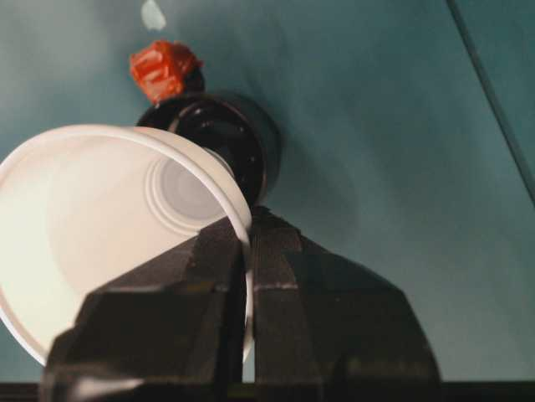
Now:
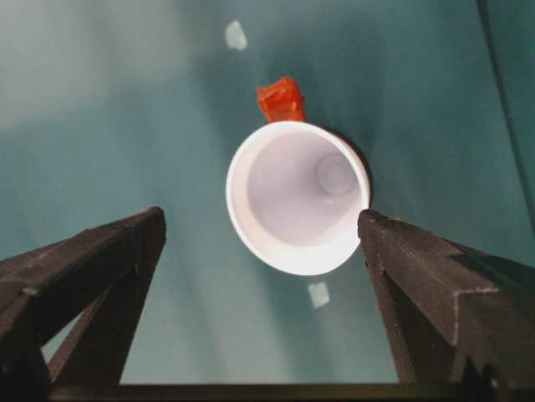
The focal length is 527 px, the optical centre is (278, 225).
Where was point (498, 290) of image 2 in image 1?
on the gripper
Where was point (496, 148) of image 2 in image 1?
[465, 95]
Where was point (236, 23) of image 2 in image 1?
[151, 1]
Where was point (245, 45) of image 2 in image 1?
[164, 24]
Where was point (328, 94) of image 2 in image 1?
[261, 62]
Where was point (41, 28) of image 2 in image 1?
out of view
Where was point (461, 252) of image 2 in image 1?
on the gripper
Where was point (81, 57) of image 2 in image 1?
out of view
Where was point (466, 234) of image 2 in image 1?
[443, 199]
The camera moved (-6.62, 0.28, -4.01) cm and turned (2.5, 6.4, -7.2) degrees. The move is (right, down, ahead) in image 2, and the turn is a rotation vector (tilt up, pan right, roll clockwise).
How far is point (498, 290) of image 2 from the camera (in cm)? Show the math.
In image 1: it moves with the camera, so can't triangulate
Depth by eye ≈ 7.0 cm
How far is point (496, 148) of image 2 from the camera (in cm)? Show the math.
In image 1: (465, 95)
Lens distortion: small
With the camera's turn undone = (465, 95) rotated by (-2.5, -6.4, 7.2) degrees = (412, 143)
Shift in x = 412 − 496 = -84 px
Pixels from centre = 412 − 278 = 134 px
Depth = (focal length × move right − pixels from centre × move ahead) ÷ shift = (527 × (-6.62) − 134 × (-4.01)) ÷ (-84) = (-3488.74 − (-537.34)) ÷ (-84) = -2951.4 ÷ (-84) = 35.1 cm
